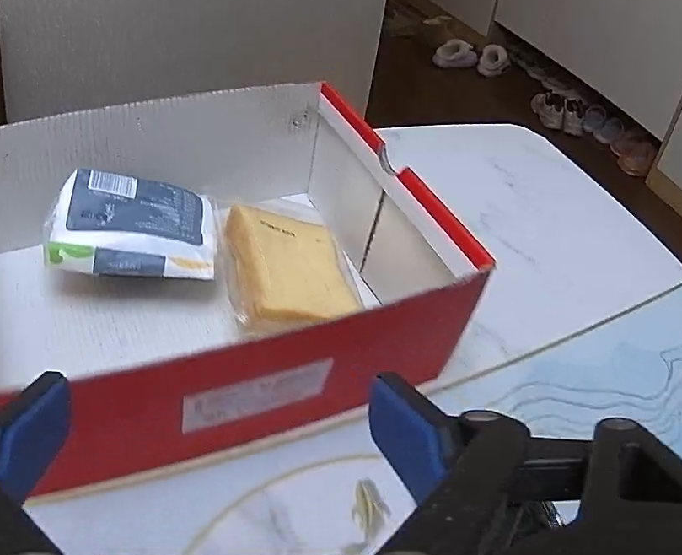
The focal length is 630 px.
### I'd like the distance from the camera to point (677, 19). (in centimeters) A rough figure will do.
181 cm

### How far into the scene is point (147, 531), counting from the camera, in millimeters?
306 mm

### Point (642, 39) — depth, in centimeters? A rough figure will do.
197 cm

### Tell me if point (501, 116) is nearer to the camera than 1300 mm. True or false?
false

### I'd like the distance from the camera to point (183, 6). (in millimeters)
1110 mm

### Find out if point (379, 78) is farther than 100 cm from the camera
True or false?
true

